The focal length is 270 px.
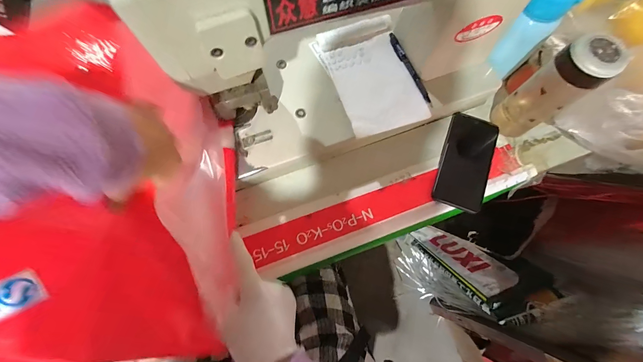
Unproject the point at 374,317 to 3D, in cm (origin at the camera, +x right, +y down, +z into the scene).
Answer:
(19.8, 51.1, 100.8)

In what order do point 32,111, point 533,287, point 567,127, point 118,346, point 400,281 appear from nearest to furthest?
point 32,111 → point 118,346 → point 567,127 → point 533,287 → point 400,281

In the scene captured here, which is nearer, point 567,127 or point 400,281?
point 567,127

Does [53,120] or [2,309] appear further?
[2,309]

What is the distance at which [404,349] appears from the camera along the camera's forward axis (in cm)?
99.6

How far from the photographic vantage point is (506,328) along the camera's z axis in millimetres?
669

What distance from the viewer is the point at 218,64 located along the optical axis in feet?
0.873

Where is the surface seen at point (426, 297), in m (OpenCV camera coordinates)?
(0.405, 0.449, 1.044)

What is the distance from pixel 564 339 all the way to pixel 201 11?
0.789m

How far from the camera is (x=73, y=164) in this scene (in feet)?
0.538

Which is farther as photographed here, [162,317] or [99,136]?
[162,317]

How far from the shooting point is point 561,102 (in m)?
0.381

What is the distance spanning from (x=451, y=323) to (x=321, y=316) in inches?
31.49

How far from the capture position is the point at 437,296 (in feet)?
3.196

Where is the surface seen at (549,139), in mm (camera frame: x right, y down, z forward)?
(406, -75, 480)

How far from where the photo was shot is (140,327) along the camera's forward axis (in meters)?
0.290

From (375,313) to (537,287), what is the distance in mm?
514

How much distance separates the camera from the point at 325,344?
438 millimetres

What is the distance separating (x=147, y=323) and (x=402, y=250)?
974 millimetres

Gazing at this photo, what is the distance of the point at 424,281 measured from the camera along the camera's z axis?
1.055 meters

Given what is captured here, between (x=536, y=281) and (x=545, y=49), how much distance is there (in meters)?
0.608

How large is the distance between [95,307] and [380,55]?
50.6 centimetres

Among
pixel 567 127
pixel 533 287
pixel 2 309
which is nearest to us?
pixel 2 309
